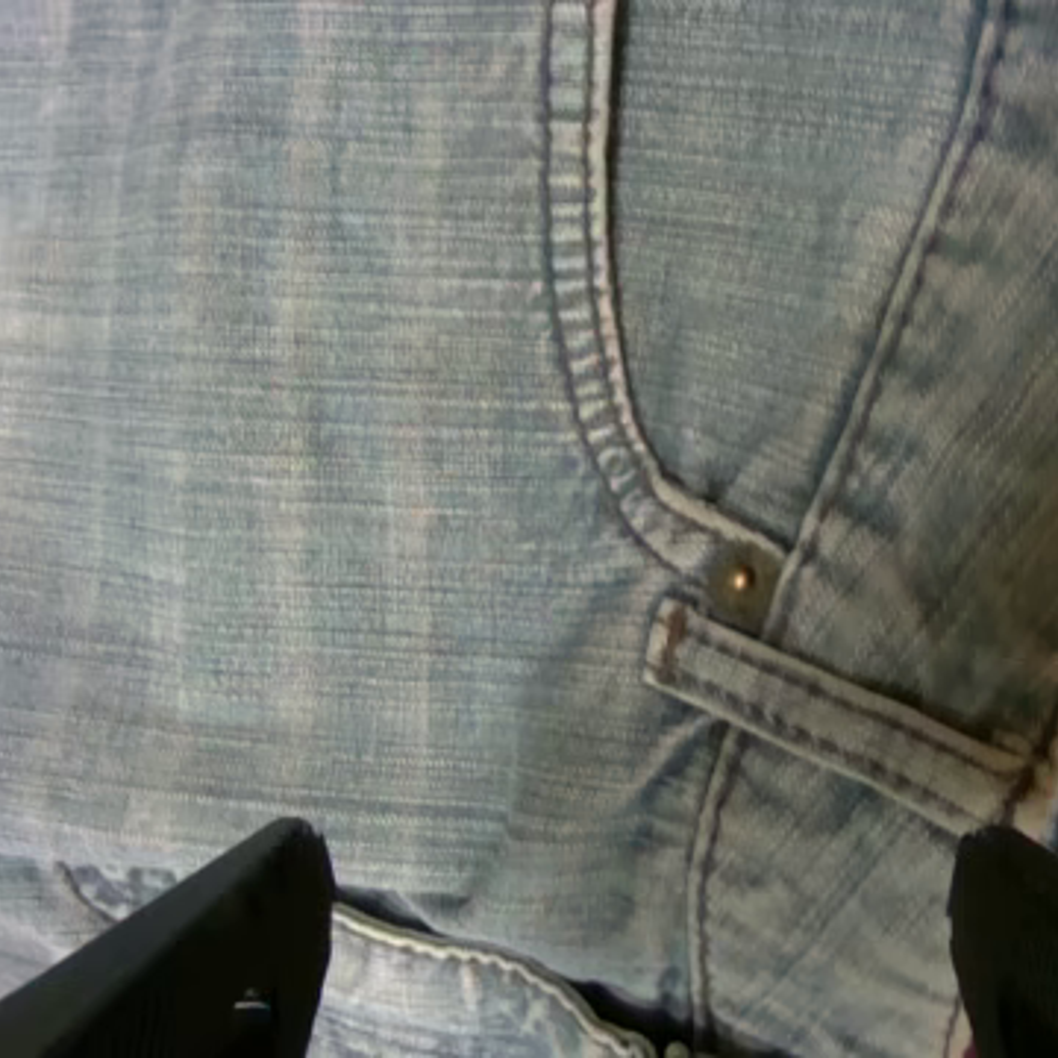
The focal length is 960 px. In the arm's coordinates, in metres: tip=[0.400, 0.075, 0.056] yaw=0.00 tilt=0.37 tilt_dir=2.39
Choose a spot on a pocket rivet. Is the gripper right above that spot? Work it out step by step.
Pocket rivet: pixel (736, 580)
Spot straight below the gripper: (711, 740)
Error right in the picture ~ 0.003 m
Error up in the picture ~ 0.023 m
Picture right, in the arm's axes = (cos(yaw), sin(yaw)) = (cos(0.00), sin(0.00)) = (1.000, 0.000)
Picture up, in the arm's axes = (-sin(yaw), cos(yaw)) = (0.000, 1.000)
Move = error right * picture right + error up * picture up = 0.003 * (1.000, 0.000) + 0.023 * (0.000, 1.000) = (0.003, 0.023) m
New position = tip + move = (0.400, 0.075) + (0.003, 0.023) = (0.403, 0.098) m
Distance to move = sqrt(0.003**2 + 0.023**2) = 0.023 m
Lined up (within 0.02 m)? 0.023 >= 0.02, so no
